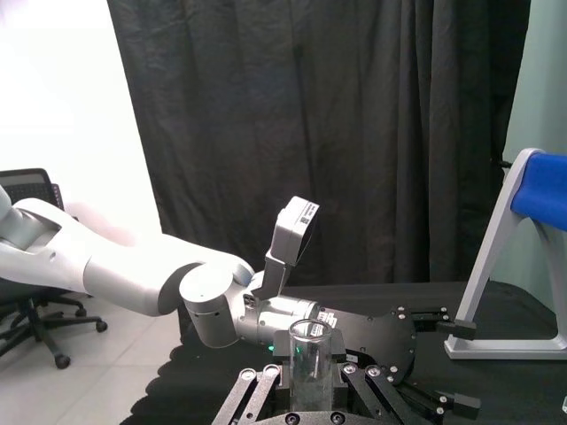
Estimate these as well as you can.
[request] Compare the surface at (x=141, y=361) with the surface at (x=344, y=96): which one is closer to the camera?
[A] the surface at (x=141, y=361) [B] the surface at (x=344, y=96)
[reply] [B] the surface at (x=344, y=96)
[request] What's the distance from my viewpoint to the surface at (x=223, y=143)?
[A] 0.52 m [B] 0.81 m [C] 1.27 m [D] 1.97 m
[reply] [C] 1.27 m
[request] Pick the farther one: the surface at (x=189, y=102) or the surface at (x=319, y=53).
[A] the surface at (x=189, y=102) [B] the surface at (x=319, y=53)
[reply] [A] the surface at (x=189, y=102)
